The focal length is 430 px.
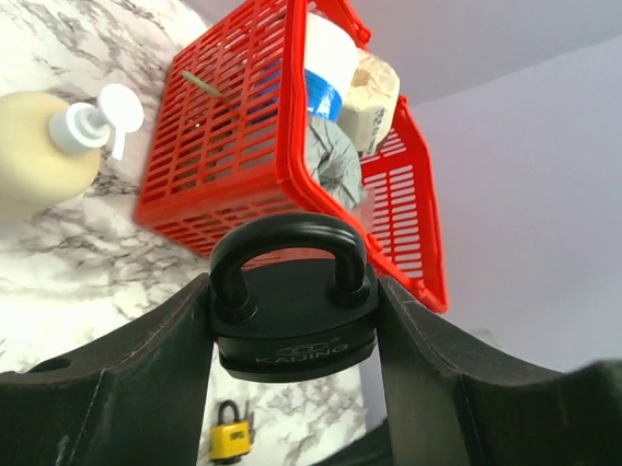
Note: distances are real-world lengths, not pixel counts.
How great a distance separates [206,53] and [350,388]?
0.66 metres

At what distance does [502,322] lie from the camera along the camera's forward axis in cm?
82.4

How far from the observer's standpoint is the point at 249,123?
40.5 cm

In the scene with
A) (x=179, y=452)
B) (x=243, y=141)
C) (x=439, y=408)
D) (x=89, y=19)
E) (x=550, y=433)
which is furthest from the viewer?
(x=89, y=19)

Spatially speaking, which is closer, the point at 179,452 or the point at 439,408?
the point at 439,408

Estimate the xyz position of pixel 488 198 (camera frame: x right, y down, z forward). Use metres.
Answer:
(0.369, -0.072, 0.881)

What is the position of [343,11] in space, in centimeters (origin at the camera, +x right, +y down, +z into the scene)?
(4.0, -27.6, 52.7)

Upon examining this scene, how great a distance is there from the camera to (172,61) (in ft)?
1.87

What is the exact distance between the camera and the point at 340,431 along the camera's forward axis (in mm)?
781

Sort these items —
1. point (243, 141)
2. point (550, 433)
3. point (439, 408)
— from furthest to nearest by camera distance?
point (243, 141) → point (439, 408) → point (550, 433)

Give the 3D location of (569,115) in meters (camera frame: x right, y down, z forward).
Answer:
(0.513, -0.233, 0.832)

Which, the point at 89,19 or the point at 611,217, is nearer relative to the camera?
the point at 89,19

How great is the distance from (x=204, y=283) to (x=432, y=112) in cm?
94.9

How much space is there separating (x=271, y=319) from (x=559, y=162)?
0.88m

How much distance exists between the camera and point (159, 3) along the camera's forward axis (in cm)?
59.0

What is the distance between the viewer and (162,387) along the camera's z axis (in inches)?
3.58

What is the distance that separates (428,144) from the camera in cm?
97.0

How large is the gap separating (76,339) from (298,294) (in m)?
0.35

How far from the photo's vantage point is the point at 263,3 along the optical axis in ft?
1.53

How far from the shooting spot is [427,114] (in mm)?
983

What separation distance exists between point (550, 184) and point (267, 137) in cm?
68.1

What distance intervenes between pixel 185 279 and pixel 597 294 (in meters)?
0.70

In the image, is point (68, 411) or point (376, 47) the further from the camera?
point (376, 47)
